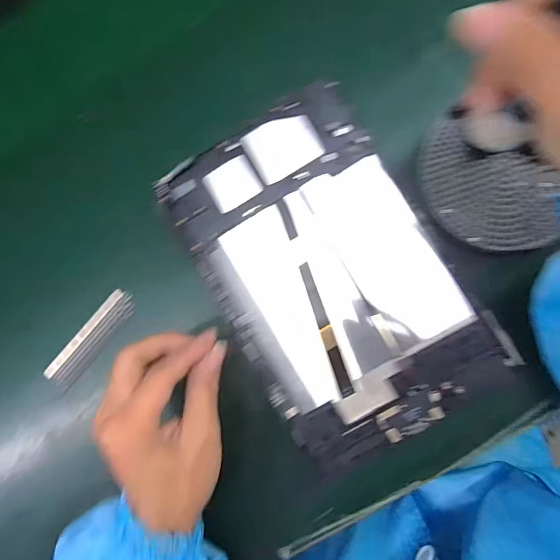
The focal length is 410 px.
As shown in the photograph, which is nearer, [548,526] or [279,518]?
[548,526]

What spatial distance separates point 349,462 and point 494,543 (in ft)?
0.350

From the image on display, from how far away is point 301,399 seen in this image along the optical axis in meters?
0.283

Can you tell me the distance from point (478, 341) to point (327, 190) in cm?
14.4

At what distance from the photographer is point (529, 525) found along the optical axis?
0.279 metres

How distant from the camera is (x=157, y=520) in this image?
0.761 ft

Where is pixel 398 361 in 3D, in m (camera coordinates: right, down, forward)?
(0.080, 0.054, 0.277)

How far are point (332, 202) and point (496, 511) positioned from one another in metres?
0.256

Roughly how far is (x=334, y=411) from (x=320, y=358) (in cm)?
3.7

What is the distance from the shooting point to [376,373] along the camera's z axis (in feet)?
0.917

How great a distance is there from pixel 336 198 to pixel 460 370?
143 mm

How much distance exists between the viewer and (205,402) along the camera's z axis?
0.250 m

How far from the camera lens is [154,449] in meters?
0.232

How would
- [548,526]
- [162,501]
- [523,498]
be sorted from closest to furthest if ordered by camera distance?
1. [162,501]
2. [548,526]
3. [523,498]

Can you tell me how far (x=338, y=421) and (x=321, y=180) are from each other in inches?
6.57

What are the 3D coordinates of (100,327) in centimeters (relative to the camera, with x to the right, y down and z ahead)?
(-14.3, 3.8, 32.8)

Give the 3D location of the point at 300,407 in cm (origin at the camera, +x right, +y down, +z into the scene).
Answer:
(1.4, 8.7, 28.2)

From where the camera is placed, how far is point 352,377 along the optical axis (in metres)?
0.282

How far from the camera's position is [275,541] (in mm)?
309

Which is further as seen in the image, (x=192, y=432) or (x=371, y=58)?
(x=371, y=58)

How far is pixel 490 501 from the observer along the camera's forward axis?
320 mm

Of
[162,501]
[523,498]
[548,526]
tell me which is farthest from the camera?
[523,498]

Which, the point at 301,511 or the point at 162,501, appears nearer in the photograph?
the point at 162,501
